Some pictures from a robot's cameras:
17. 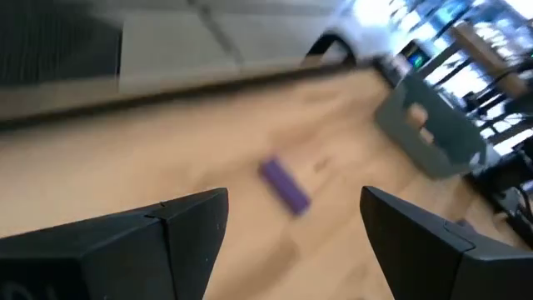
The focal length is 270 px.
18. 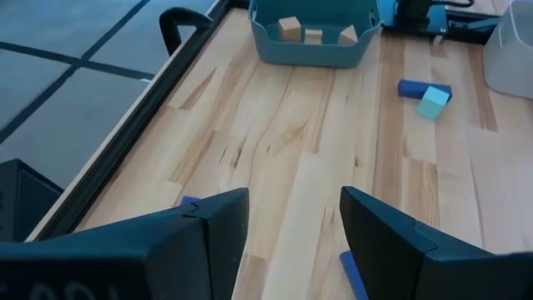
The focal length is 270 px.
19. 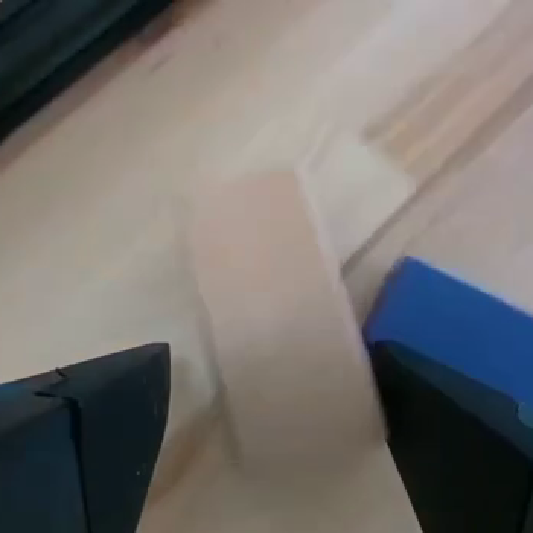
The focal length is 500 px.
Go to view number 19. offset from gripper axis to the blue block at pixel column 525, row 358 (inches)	right 2.2; up 0.1
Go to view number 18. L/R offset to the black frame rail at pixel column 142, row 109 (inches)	left 7.7
